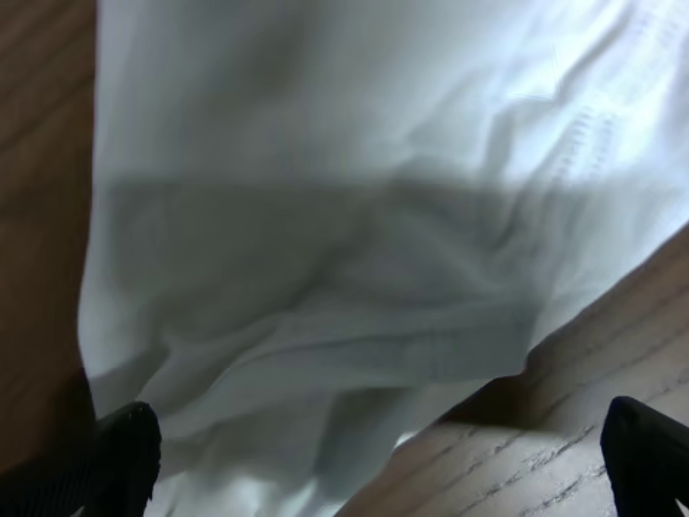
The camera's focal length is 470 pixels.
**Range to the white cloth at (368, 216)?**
13.6 cm, roughly.

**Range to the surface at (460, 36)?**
12.8 cm, roughly.

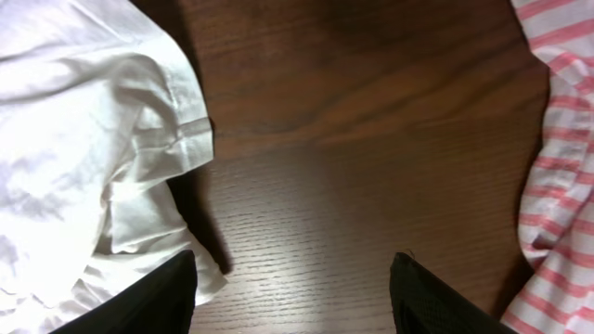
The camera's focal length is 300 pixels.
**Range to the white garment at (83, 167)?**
23.3 cm, roughly.

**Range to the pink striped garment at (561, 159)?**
20.5 cm, roughly.

